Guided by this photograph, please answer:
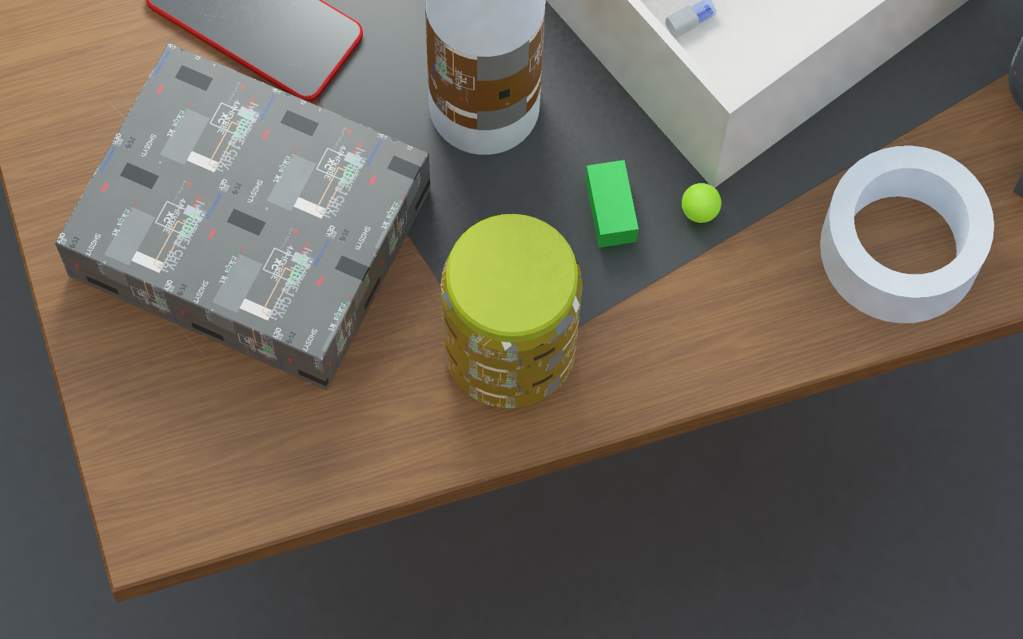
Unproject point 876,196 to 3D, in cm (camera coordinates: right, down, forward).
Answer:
(24.7, -8.3, 171.4)

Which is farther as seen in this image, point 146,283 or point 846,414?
point 846,414

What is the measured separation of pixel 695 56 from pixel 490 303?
0.305 meters

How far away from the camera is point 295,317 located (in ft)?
5.315

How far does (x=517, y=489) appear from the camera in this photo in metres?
2.321

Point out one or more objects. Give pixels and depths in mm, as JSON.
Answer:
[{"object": "block", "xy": [611, 204], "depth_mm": 1692}]

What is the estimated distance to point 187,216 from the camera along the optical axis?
5.393ft

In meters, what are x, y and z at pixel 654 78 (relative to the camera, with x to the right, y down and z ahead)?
(0.095, -0.160, 1.685)

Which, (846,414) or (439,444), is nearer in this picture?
(439,444)

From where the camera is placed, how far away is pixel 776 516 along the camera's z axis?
2315mm

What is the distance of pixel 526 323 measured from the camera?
154.1 centimetres

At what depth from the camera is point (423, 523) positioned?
2.308 metres

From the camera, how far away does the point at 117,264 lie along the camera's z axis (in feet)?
5.352

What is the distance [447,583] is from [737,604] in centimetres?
26.3

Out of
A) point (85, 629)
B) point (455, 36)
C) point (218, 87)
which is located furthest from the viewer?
point (85, 629)

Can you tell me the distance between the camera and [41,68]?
1.747m

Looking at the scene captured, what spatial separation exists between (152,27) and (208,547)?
1.238ft

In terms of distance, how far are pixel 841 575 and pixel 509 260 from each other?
33.24 inches
